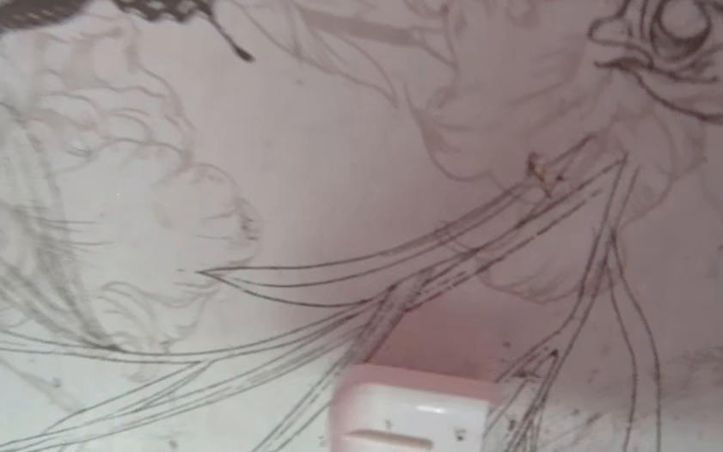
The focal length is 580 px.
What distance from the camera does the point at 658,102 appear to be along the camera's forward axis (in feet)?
0.421

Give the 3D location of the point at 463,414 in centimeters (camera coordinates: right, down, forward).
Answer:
(2.1, 3.9, 13.4)

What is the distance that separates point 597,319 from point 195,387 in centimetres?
9.2

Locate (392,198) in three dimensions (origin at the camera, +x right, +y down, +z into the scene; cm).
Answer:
(0.6, -0.6, 13.1)

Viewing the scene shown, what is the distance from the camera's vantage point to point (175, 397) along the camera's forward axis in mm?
138

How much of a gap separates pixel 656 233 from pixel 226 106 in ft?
0.309

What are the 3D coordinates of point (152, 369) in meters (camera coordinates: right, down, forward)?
(-0.052, 0.033, 0.137)

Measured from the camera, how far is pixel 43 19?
0.127m

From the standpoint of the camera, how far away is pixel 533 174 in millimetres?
130

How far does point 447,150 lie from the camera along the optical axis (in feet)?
0.426

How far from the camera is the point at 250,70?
12.8cm

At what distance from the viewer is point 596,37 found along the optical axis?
0.127m

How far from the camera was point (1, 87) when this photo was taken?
0.129 metres

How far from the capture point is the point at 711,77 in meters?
0.128

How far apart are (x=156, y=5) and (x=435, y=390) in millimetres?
103

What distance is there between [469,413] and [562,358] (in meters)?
0.023

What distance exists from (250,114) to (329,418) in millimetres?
68

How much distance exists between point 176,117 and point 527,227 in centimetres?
8.1
